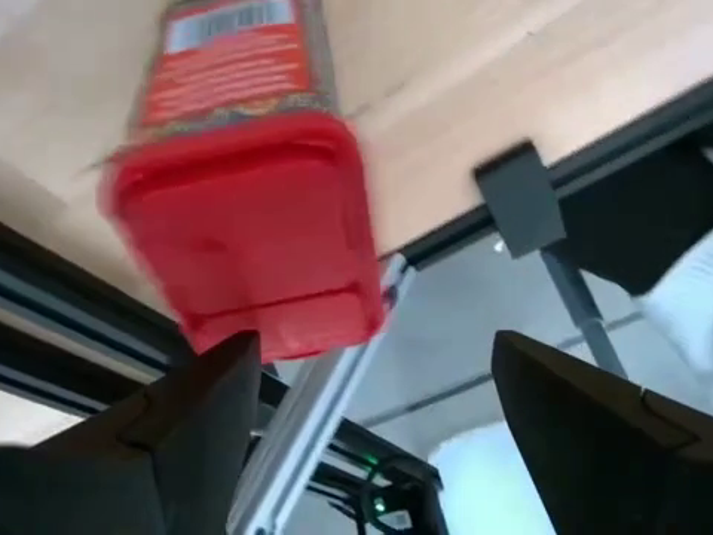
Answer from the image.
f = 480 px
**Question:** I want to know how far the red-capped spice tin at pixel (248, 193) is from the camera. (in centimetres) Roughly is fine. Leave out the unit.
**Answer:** 8

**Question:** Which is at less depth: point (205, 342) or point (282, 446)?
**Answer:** point (205, 342)

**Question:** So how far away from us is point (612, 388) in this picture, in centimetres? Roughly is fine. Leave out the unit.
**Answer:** 8

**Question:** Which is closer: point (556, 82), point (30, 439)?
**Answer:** point (556, 82)

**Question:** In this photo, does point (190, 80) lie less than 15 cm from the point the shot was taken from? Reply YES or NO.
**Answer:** YES

